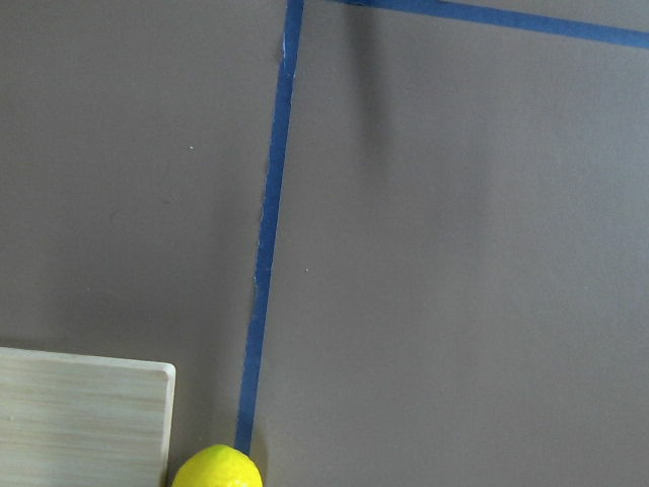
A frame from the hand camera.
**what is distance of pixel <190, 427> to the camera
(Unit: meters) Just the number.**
0.284

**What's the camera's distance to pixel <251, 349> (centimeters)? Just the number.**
28.6

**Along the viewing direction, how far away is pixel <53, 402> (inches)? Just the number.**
10.5

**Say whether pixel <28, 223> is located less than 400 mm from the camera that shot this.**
Yes.

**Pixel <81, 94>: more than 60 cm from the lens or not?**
No.

